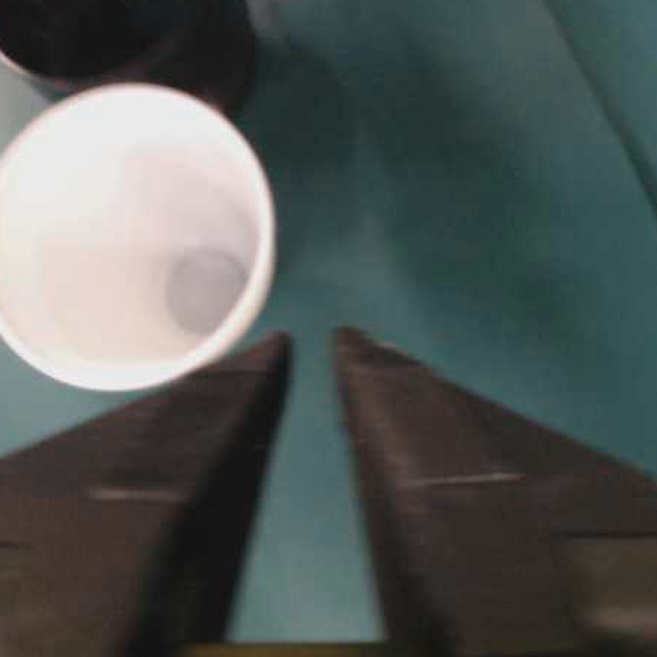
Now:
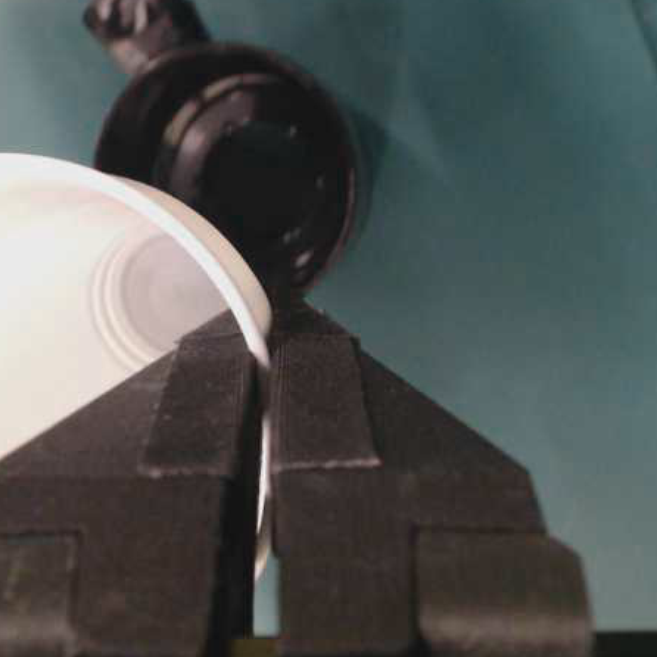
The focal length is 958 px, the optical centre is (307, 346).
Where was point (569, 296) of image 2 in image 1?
[466, 147]
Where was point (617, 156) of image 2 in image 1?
[505, 15]
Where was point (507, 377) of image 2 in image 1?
[407, 231]
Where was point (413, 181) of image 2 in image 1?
[314, 48]
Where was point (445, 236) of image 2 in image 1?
[344, 96]
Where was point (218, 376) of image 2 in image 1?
on the gripper
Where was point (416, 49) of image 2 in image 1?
out of view
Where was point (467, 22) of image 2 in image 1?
out of view
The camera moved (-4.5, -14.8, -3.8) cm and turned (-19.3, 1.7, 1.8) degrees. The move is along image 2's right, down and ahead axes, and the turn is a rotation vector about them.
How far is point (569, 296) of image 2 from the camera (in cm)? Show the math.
Match in image 1: (466, 147)
Lens distortion: small
Corrected for the turn = (466, 147) rotated by (19.3, -1.7, -1.8) degrees = (444, -234)
Shift in y = -234 - 296 = -530 px
Pixels from centre = -234 - 346 = -580 px
Depth = (focal length * move down - pixels from centre * move ahead) / shift = (958 * (-14.8) - (-580) * (-3.8)) / (-530) = (-14178.4 - 2204) / (-530) = -16382.4 / (-530) = 30.9 cm
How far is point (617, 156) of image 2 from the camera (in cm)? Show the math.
Match in image 1: (505, 15)
Lens distortion: small
Corrected for the turn = (505, 15) rotated by (19.3, -1.7, -1.8) degrees = (494, -416)
Shift in y = -416 - 156 = -572 px
Pixels from centre = -416 - 346 = -762 px
Depth = (focal length * move down - pixels from centre * move ahead) / shift = (958 * (-14.8) - (-762) * (-3.8)) / (-572) = (-14178.4 - 2895.6) / (-572) = -17074 / (-572) = 29.8 cm
